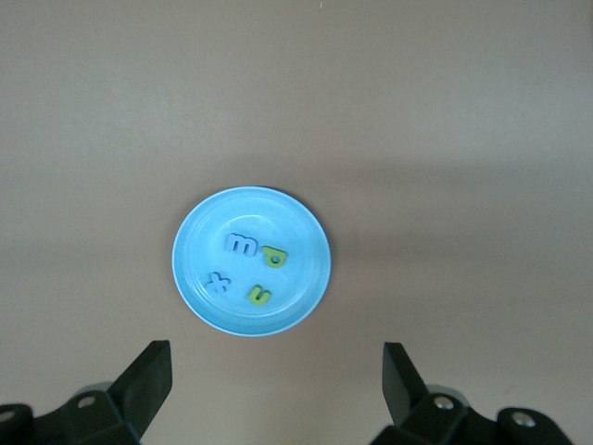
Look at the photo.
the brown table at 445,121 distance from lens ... 45.4cm.
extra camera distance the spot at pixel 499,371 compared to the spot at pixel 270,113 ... 9.5cm.
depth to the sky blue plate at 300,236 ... 47.1cm.
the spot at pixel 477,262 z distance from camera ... 49.7cm.
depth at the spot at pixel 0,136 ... 43.1cm.
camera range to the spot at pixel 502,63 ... 44.2cm.
